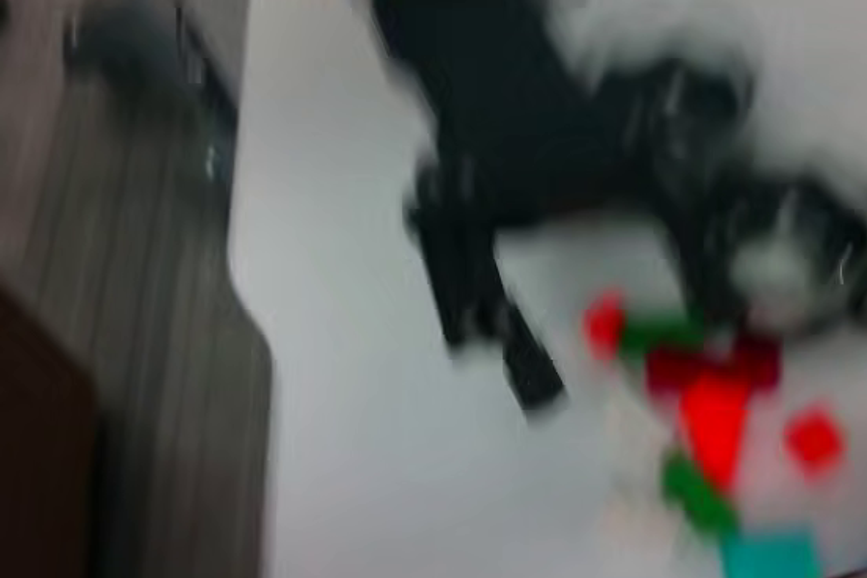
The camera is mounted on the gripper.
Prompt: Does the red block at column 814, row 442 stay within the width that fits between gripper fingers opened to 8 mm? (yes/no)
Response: No.

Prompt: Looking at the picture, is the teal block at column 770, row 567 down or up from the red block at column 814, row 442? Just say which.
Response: Down.

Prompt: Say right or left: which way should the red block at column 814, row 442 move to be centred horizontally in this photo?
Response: Left.

